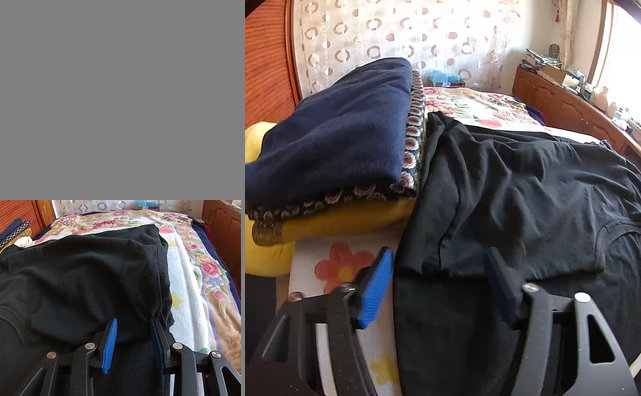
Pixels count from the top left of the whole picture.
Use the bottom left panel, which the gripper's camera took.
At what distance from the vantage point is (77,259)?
19.3cm

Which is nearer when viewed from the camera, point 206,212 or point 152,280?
point 152,280

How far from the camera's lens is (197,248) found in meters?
0.652

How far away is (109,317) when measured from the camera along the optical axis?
0.461 feet

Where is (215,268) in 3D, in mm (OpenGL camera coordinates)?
(473, 143, -521)

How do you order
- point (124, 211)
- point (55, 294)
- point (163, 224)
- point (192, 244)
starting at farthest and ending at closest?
point (124, 211) > point (163, 224) > point (192, 244) > point (55, 294)

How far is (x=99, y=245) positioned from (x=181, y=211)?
193.6 centimetres

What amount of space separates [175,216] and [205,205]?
89.0 cm

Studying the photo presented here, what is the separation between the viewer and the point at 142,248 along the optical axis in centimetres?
17.8

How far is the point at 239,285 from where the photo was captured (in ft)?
2.751

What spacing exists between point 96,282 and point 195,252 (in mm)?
682

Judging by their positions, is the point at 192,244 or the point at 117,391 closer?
the point at 117,391

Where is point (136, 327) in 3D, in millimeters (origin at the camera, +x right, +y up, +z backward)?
(16, -30, -133)

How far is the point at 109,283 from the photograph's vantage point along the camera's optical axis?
0.523 ft

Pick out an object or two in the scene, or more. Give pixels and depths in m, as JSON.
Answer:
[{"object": "flowered bedspread", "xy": [208, 271], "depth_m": 0.510}]

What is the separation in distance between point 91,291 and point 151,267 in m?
0.077

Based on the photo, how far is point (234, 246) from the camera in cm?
85.6

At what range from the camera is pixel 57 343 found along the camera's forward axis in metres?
0.139
